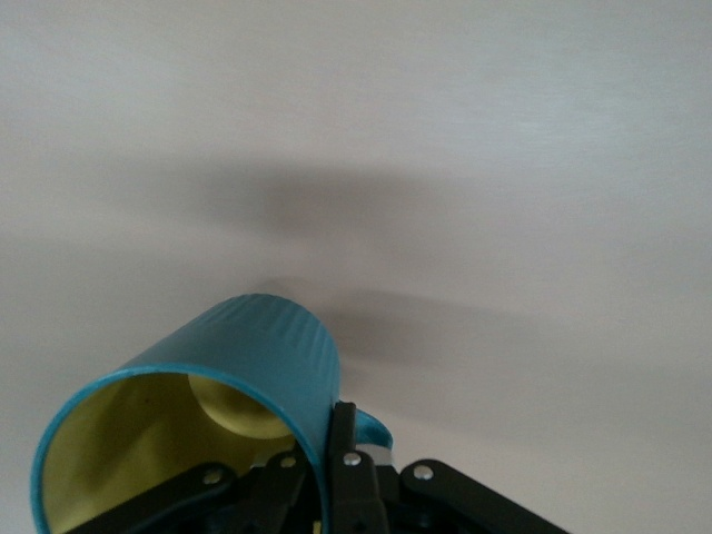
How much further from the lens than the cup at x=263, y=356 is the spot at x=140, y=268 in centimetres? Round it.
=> ~13cm
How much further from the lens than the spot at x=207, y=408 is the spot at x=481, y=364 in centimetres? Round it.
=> ~3cm
